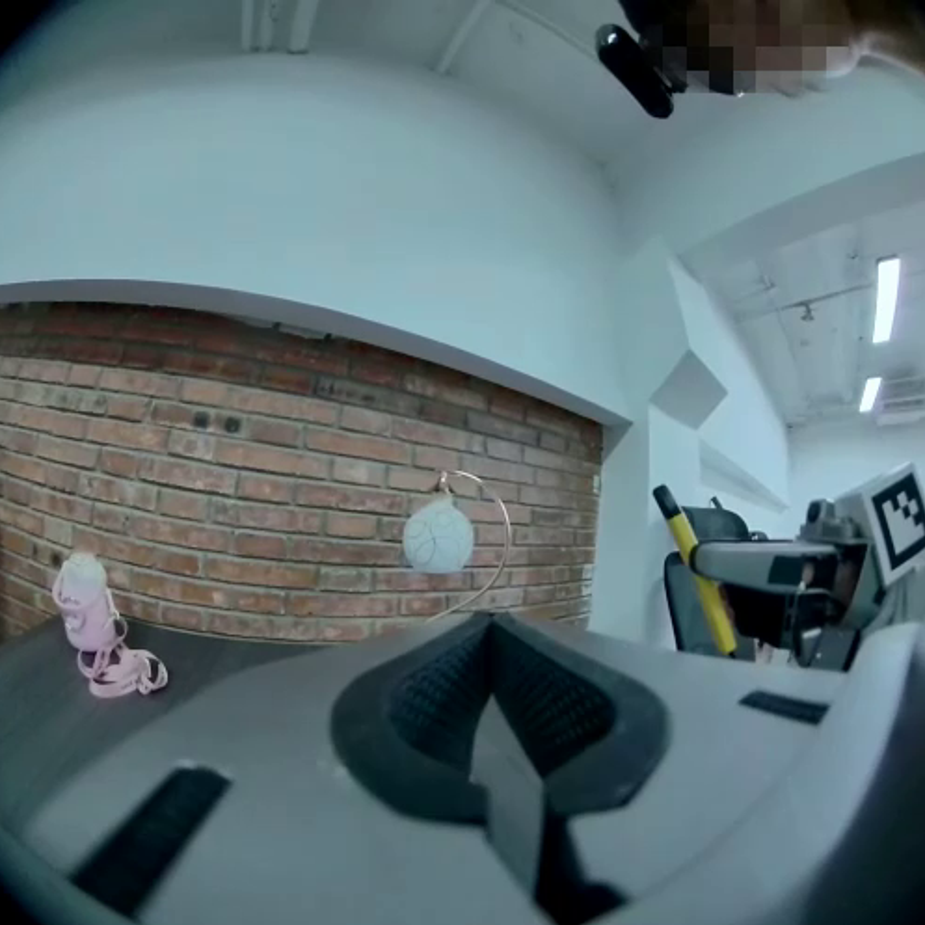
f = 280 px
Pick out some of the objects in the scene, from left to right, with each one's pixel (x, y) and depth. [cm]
- round white lamp: [438, 538]; 46.4 cm
- black office chair: [691, 630]; 64.1 cm

